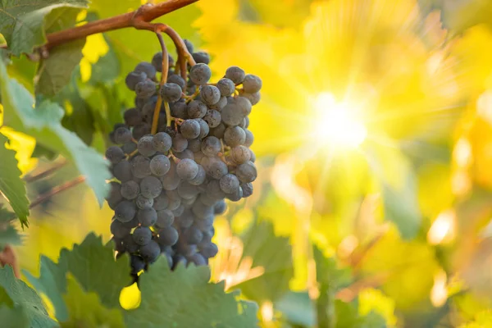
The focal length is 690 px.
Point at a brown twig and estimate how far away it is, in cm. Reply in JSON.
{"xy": [56, 191], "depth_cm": 64.0}
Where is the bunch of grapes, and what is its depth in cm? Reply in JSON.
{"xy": [179, 161], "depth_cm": 48.1}
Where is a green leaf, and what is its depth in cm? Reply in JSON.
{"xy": [85, 272], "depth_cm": 49.6}
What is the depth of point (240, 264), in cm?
68.9
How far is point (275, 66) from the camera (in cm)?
83.4
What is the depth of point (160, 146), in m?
0.477
